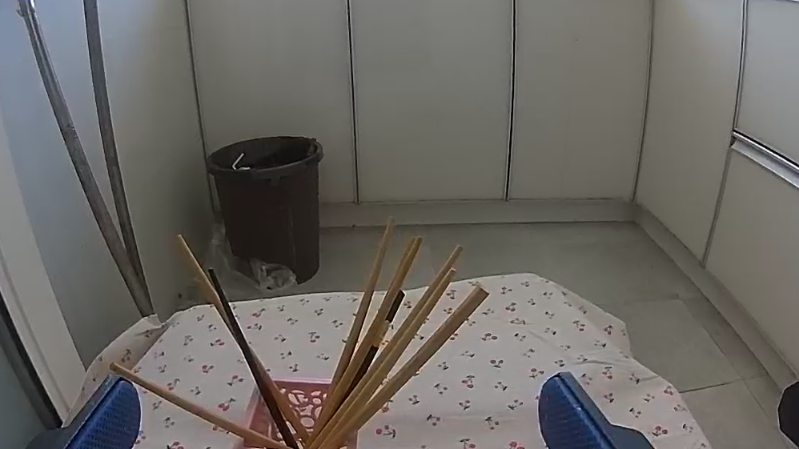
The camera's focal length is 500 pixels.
1. If a claw at its widest opening fit the white cabinets at (422,82) with no room to spare, could it pick up the dark bin at (270,201)?
Yes.
2. If the goal is to get the dark bin at (270,201) farther from the photo's vertical midline, should I tap its right or left side?
Right.
3. Photographed from the same distance, which would take up fewer pixels in the image, the white cabinets at (422,82) or the dark bin at (270,201)?
The dark bin.
